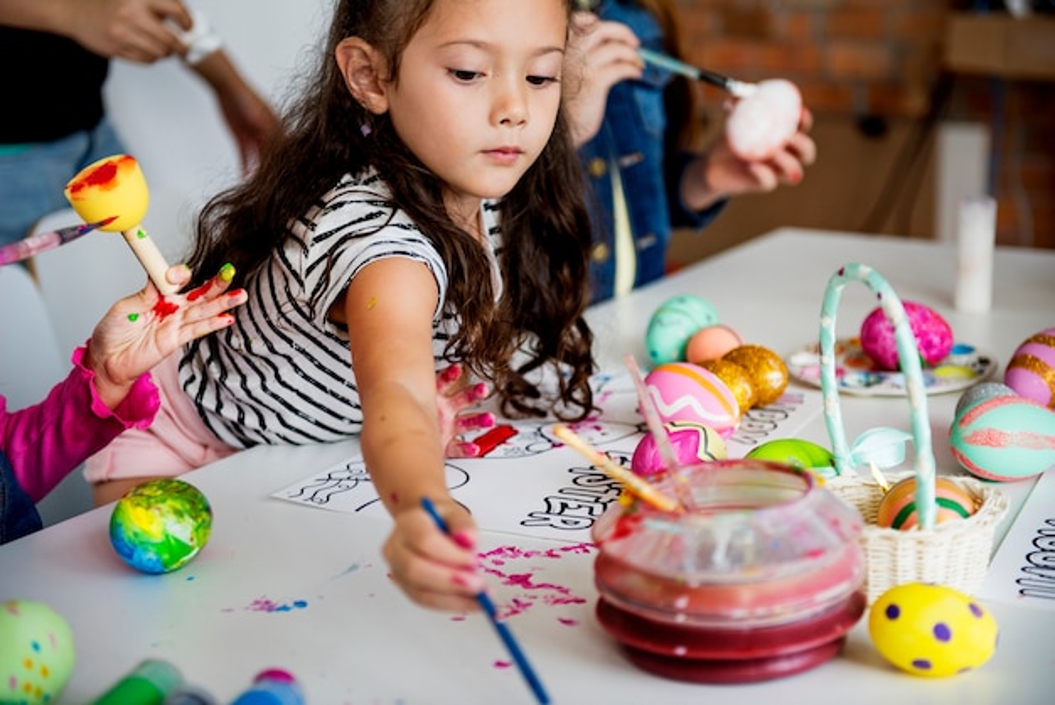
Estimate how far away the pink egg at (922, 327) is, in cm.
139.4
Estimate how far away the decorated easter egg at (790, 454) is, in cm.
107.9
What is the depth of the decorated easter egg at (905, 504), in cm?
91.2
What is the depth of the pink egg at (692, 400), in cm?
121.2
